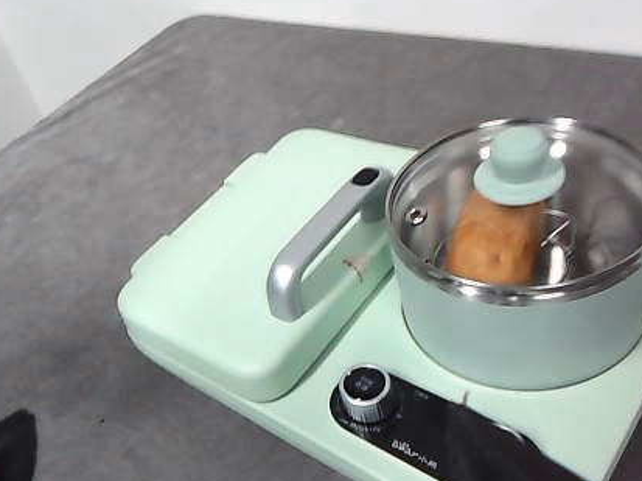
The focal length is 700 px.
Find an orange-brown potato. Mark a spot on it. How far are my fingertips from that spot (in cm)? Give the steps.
Where the fingertips would meet: pixel (246, 430), depth ≈ 12.3 cm
Orange-brown potato: pixel (496, 237), depth ≈ 41.5 cm
Forward = object depth - fingertip depth = 41.5 - 12.3 = 29.2 cm
Right of the fingertips ≈ 15.0 cm
Down from the fingertips ≈ -4.4 cm
Distance = sqrt(forward^2 + right^2 + down^2) = sqrt(29.2^2 + 15.0^2 + (-4.4)^2) = 33.1 cm
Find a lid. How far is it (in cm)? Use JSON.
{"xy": [599, 187], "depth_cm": 43.7}
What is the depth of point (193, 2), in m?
1.107
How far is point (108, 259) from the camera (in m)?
0.727
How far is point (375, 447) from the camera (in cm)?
43.1
